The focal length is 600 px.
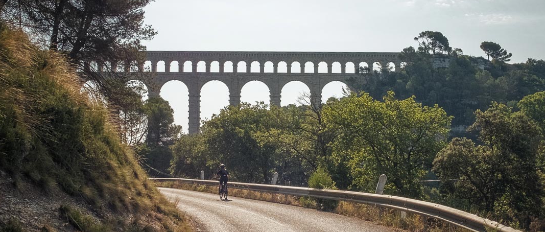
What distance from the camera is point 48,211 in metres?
8.56

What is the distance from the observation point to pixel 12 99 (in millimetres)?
9557

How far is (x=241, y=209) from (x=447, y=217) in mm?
9016

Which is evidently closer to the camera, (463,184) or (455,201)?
(463,184)

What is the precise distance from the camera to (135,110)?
67.9ft

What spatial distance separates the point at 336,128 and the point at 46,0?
1092 inches

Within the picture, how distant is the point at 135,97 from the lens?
794 inches

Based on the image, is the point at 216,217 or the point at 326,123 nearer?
the point at 216,217

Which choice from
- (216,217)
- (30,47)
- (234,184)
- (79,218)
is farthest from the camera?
(234,184)

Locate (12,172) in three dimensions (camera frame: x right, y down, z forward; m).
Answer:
(-3.68, 0.81, 8.67)

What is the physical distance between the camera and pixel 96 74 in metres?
18.3

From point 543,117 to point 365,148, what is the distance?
149ft

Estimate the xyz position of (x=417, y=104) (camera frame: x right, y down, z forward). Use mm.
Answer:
(10381, -820, 42986)

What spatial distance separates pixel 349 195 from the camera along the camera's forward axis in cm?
1795

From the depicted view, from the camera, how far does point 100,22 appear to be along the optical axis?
18.0 metres

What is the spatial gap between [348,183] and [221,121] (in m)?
23.5

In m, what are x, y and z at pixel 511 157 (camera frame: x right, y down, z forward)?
(12.82, 2.21, 31.94)

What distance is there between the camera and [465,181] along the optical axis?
31.5m

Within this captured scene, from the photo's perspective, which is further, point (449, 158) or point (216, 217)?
point (449, 158)

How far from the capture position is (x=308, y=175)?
59.7 metres

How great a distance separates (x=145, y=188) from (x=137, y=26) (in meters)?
6.79

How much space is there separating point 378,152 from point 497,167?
9693mm

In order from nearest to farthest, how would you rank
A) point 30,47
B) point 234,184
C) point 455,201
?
point 30,47
point 234,184
point 455,201
